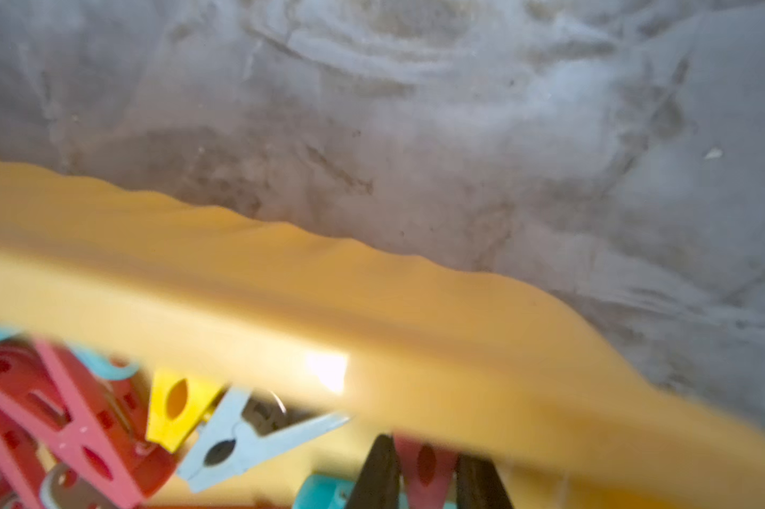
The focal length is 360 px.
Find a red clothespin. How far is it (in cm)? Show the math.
Position in the image: (80, 418)
Edge pixels: (14, 353), (166, 480)
Span in pixels = sqrt((166 - 14)^2 + (480 - 353)^2) = 198 px
True span ≈ 5.4 cm
Distance = focal length * true span / span in pixels = 360 * 5.4 / 198 = 9.8 cm
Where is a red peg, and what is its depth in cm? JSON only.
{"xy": [428, 465], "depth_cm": 8.4}
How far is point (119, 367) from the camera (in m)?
0.093
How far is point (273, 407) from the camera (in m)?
0.093
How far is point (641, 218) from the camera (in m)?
0.084
